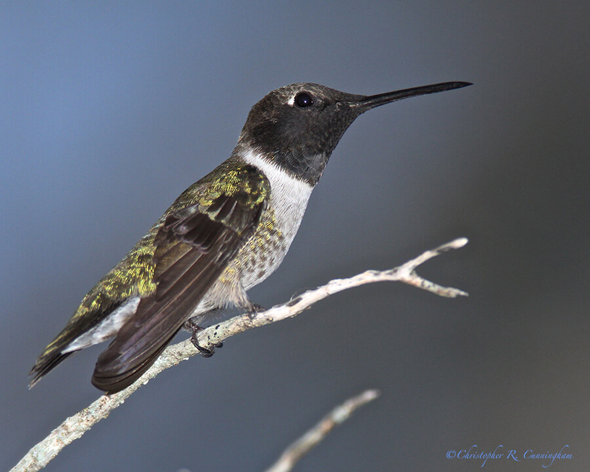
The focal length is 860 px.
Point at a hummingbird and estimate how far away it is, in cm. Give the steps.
Position in the image: (216, 236)
Edge pixels: (29, 387), (449, 82)
Apparent span = √((449 - 29)² + (387 - 82)²) = 519 px
True span ≈ 8.0 cm
Depth = focal length · true span / apparent span = 860 · 8.0 / 519 = 13.3 cm
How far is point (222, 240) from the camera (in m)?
0.130
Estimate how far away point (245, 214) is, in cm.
13.3
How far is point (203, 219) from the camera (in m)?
0.132
